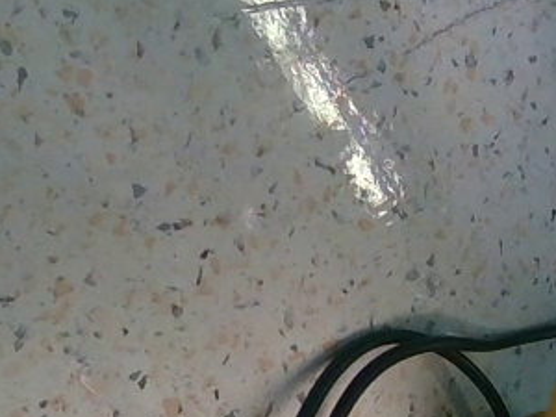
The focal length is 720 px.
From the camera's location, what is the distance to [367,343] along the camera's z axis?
16.0 centimetres

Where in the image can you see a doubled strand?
(471, 343)

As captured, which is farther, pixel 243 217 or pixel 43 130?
pixel 243 217

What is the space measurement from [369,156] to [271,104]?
0.091 feet

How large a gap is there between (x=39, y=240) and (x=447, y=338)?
10.1cm

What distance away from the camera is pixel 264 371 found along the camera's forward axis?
147 mm

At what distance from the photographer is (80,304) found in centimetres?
12.0

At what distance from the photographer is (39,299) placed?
0.115 m

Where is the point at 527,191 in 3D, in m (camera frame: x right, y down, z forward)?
(0.060, -0.005, 0.186)

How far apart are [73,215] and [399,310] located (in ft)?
0.267

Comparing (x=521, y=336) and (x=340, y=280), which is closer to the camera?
(x=340, y=280)

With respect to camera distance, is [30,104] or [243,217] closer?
[30,104]

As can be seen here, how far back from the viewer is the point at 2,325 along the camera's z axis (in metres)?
0.112

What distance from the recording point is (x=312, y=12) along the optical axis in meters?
0.136

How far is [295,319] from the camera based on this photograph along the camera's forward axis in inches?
5.87

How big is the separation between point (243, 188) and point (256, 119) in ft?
0.042

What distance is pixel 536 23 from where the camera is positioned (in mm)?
176

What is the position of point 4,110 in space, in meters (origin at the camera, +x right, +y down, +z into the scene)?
(-0.042, -0.015, 0.105)
